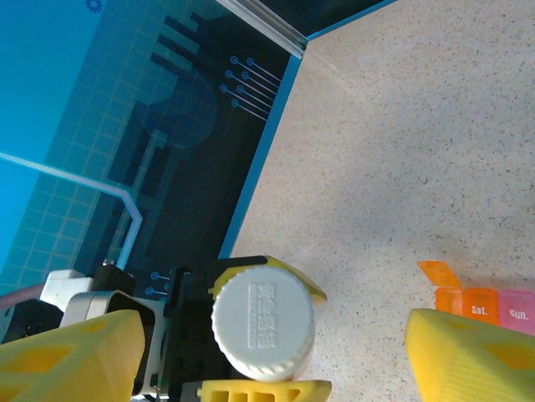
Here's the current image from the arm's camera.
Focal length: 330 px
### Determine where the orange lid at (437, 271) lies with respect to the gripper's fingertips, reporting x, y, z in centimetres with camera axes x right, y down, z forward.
(16.2, 3.0, 22.1)

